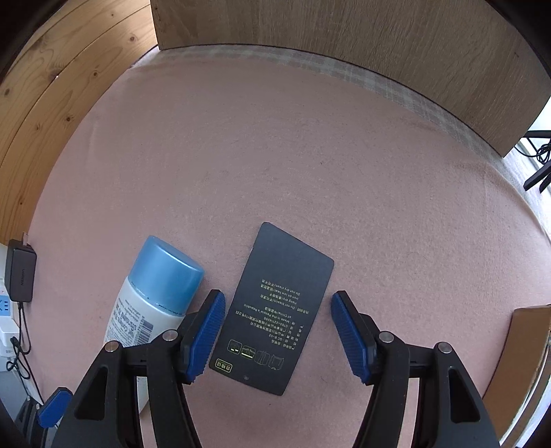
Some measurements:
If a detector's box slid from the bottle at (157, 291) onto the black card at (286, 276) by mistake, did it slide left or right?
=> right
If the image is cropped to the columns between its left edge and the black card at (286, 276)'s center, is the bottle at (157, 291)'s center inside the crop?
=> yes
